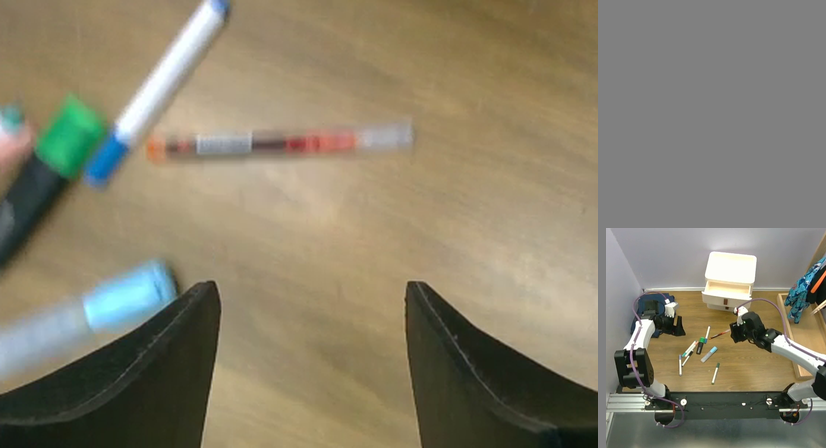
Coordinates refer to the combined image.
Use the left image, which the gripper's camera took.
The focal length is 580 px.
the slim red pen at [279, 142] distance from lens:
0.304 meters
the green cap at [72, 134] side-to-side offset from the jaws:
0.132 meters left
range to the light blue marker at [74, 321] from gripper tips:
0.203 meters
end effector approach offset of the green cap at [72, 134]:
0.151 meters
